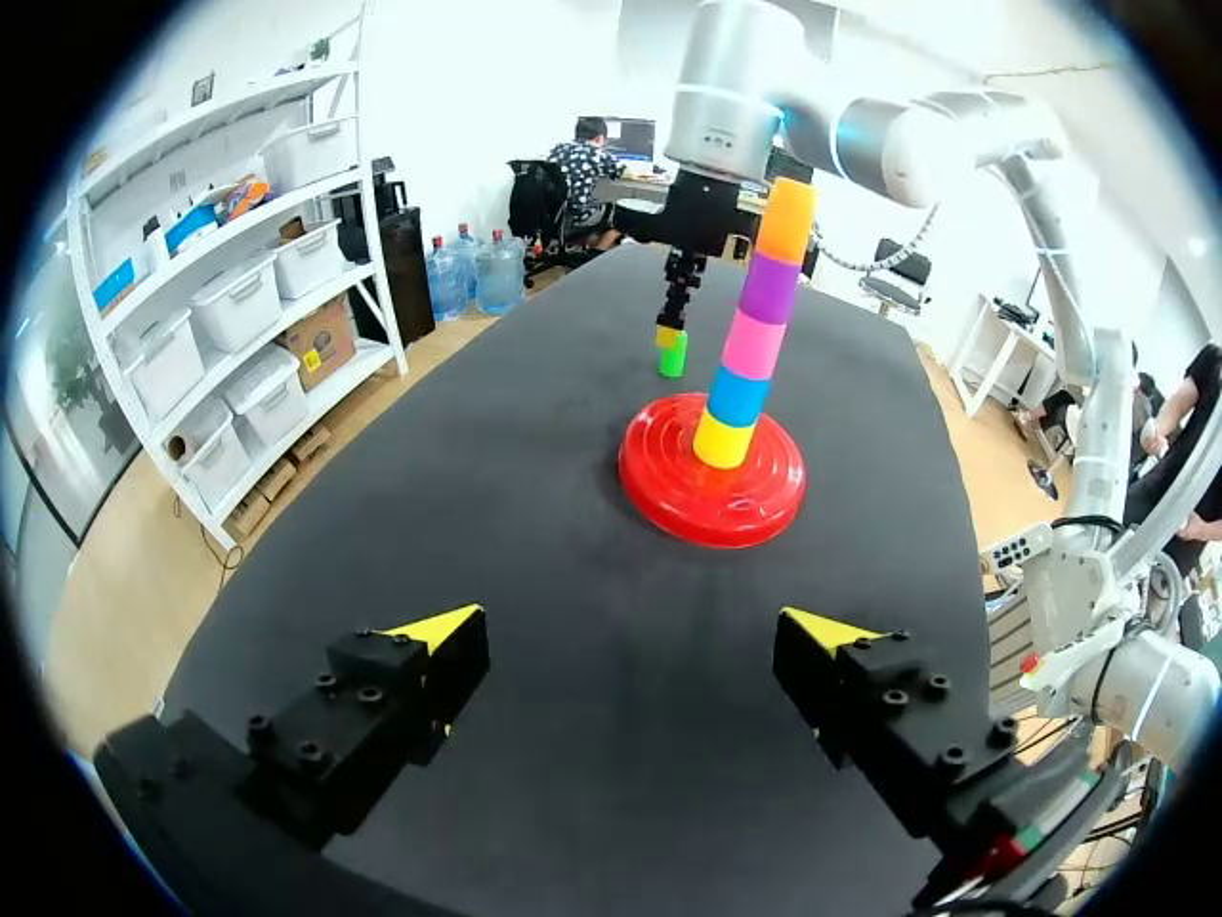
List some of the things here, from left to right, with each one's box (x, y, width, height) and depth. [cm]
white metal shelf: [208, 338, 187, 189]; 139.9 cm
cardboard box: [281, 294, 74, 98]; 119.2 cm
cardboard box: [288, 424, 42, 42]; 119.3 cm
black office chair: [508, 160, 93, 128]; 175.6 cm
computer monitor: [605, 117, 50, 43]; 181.2 cm
red round plate: [619, 394, 187, 154]; 31.1 cm
green block: [659, 331, 28, 47]; 44.8 cm
black office chair: [859, 239, 73, 78]; 145.2 cm

